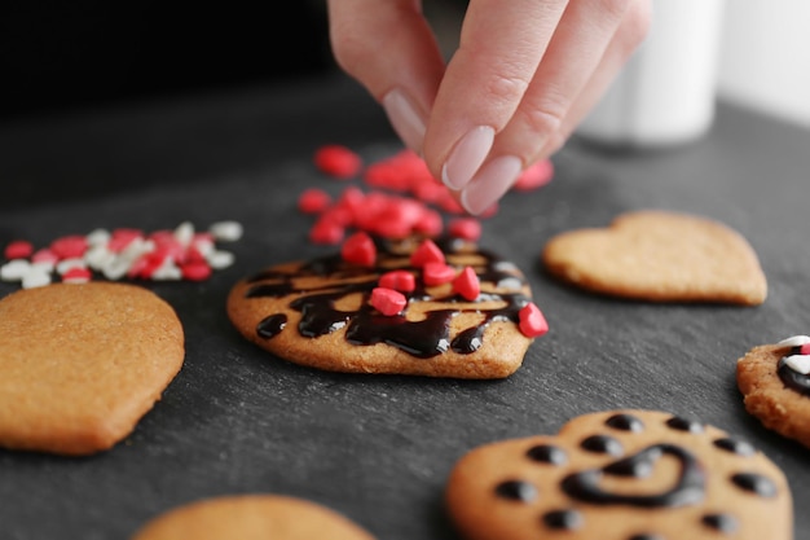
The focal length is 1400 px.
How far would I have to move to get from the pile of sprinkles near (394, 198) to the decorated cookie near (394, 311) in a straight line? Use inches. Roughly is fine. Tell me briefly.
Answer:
That's roughly 3 in.
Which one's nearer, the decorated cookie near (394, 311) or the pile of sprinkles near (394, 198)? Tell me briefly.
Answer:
Should be the decorated cookie.
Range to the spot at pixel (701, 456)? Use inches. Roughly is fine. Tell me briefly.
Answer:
Roughly 9 in.
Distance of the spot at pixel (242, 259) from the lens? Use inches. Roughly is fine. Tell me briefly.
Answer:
12 in.
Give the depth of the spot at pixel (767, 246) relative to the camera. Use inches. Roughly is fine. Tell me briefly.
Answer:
Maybe 12 in.
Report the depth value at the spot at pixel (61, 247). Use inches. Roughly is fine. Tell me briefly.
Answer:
12 in.
